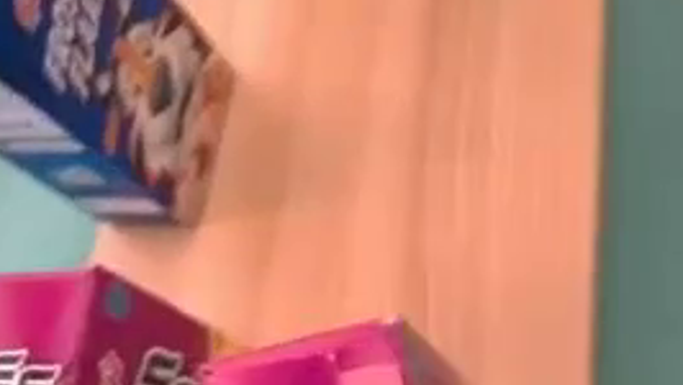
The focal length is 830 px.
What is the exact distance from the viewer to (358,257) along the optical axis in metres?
0.297

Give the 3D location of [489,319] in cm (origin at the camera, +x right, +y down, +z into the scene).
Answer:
(4.9, 4.2, 27.1)

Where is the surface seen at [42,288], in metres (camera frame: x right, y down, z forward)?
(-0.064, 0.021, 0.183)

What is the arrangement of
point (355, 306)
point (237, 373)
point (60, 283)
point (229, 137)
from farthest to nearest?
point (229, 137) > point (355, 306) > point (60, 283) > point (237, 373)

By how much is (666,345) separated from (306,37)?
0.608ft

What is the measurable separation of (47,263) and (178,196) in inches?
4.79

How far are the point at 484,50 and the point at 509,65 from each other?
1.3 centimetres

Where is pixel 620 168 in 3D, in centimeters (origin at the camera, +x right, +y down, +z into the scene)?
(11.0, -0.9, 32.2)

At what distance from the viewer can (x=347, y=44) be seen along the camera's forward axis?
339 millimetres

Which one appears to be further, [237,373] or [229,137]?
[229,137]

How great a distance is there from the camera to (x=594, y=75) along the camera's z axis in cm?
29.7

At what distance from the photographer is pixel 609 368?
11.50 inches

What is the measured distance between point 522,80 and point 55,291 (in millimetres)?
188

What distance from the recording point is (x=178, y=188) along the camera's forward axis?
313 millimetres

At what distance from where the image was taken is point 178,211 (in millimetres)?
314

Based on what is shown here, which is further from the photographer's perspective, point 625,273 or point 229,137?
point 229,137

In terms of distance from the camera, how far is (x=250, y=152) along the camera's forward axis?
334 millimetres

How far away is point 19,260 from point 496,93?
24.3 cm

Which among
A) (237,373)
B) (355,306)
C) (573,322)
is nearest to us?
(237,373)

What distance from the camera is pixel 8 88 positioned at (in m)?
0.241

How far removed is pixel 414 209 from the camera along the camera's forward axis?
298mm

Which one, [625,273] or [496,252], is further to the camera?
[625,273]

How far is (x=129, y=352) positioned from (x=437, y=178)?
0.143m
